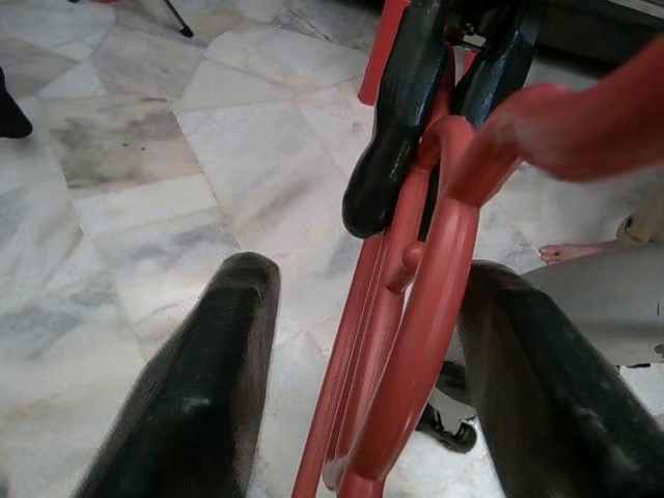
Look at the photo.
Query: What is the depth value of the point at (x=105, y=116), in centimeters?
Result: Roughly 113.7cm
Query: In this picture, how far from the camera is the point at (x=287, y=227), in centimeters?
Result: Roughly 100.7cm
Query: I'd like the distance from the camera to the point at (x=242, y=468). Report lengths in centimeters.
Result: Roughly 6.3cm
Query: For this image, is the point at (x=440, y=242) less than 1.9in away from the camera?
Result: Nope
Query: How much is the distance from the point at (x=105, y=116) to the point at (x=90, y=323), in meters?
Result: Roughly 0.587m
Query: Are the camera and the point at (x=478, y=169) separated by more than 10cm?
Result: Nope
